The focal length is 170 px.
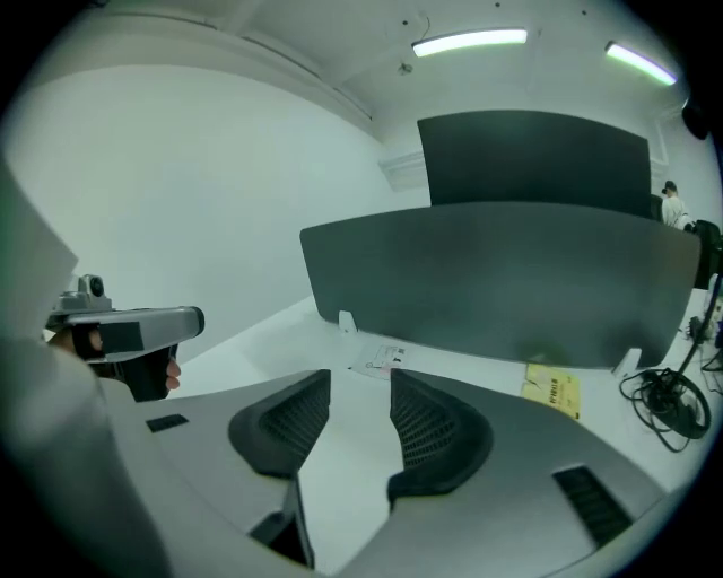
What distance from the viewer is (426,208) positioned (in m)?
0.219

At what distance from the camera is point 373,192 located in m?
2.376

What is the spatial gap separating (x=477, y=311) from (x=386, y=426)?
20.9 centimetres

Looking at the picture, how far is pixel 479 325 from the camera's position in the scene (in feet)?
0.765

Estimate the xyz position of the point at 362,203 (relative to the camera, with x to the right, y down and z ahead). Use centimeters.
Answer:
(4.6, -109.1, 214.4)

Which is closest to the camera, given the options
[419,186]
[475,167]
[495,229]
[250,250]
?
[495,229]

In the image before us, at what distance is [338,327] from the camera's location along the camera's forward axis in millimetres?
431

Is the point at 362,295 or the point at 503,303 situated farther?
the point at 362,295

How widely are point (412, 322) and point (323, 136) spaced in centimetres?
216.2

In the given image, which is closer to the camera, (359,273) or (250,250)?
(359,273)

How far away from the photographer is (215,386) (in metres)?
0.259

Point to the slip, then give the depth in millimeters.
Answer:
(380, 359), 303 millimeters

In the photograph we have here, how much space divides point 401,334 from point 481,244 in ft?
0.709

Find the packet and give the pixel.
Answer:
(551, 393)

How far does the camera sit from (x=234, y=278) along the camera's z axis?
963 mm

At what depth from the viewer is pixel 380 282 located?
12.20 inches

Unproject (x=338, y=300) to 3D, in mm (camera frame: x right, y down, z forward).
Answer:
(-47, 36, 392)

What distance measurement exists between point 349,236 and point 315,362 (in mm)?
257

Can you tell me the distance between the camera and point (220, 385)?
0.861ft
